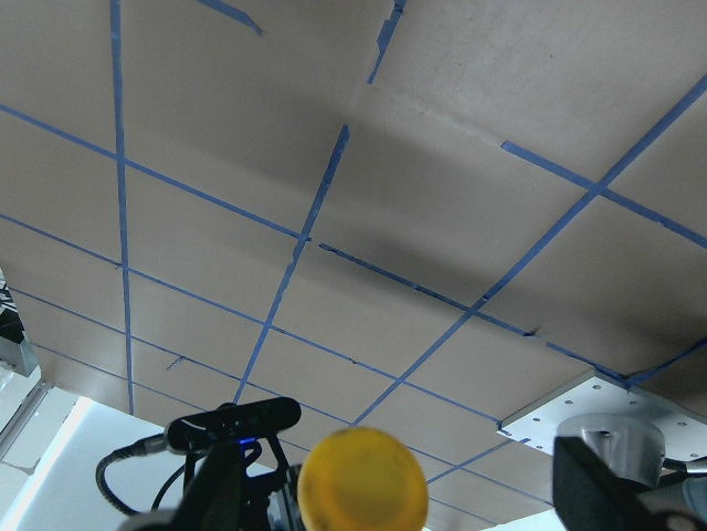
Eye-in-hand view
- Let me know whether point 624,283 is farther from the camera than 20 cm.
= Yes
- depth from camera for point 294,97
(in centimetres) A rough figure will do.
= 49
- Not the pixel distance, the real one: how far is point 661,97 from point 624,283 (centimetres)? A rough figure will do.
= 23
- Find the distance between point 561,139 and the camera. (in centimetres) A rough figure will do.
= 45
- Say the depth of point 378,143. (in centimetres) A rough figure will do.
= 50
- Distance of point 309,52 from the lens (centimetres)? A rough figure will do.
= 45
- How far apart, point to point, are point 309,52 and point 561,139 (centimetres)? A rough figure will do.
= 23
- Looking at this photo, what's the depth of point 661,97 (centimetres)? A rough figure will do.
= 40
